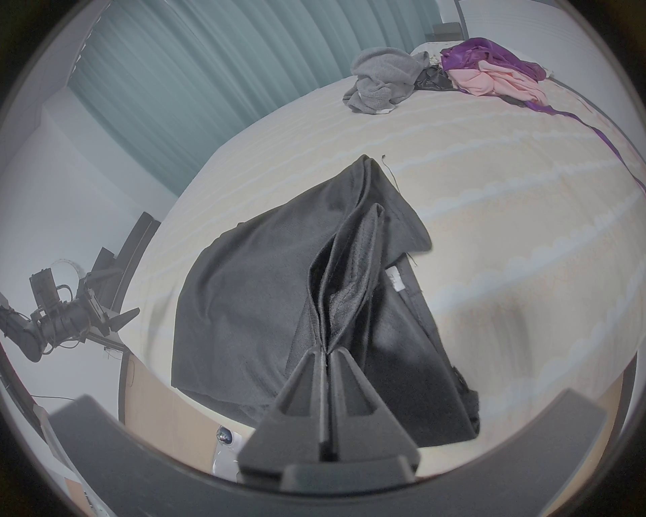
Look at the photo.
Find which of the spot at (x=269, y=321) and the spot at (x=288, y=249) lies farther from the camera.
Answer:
the spot at (x=288, y=249)
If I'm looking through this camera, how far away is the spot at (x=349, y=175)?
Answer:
5.8 inches
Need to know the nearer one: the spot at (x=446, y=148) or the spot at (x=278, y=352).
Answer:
the spot at (x=278, y=352)
